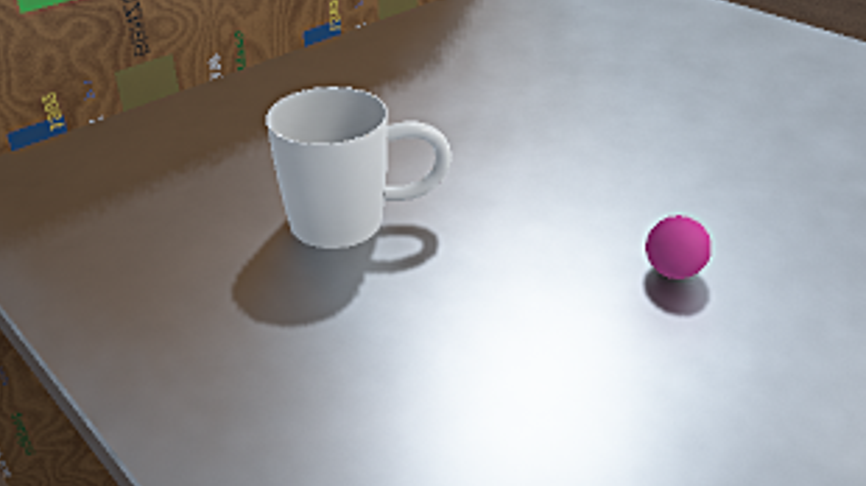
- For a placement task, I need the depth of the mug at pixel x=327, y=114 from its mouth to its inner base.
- 7.5 centimeters
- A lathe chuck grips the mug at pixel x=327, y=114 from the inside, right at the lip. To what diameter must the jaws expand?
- 7.1 centimeters
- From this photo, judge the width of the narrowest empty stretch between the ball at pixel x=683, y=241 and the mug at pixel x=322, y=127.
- 12.9 centimeters
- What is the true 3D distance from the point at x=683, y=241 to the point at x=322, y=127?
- 23.8 centimeters
